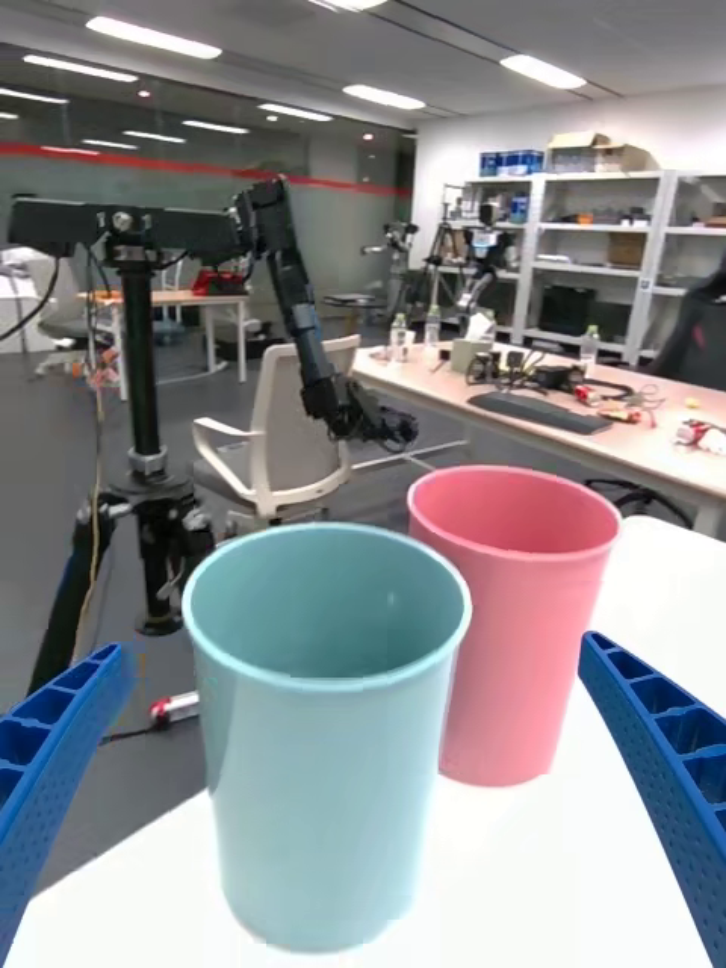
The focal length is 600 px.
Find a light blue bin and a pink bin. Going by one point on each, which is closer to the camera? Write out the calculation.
Light blue bin: at (325, 711), depth ~ 27.8 cm
Pink bin: at (511, 620), depth ~ 41.2 cm
Comparison: 27.8 < 41.2
Answer: light blue bin
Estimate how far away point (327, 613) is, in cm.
43.0
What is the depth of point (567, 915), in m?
0.393
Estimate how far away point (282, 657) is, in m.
0.430
